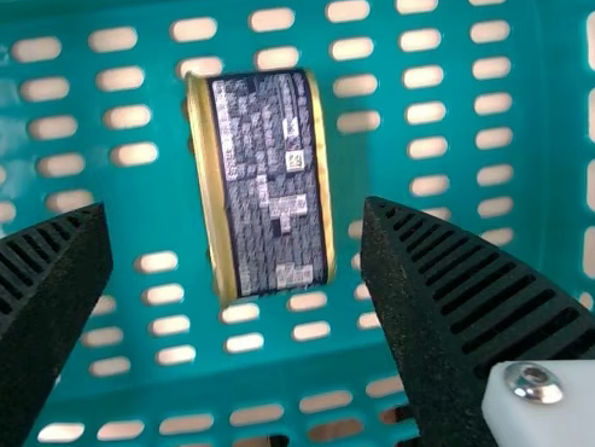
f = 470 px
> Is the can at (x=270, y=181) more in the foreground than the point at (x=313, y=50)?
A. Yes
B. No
A
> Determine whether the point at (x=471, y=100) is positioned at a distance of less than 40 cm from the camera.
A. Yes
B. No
A
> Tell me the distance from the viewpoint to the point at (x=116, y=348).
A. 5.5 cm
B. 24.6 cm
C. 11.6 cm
B
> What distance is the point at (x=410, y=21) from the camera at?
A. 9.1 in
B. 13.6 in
A
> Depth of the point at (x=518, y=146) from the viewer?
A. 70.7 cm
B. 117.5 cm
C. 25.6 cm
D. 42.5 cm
C
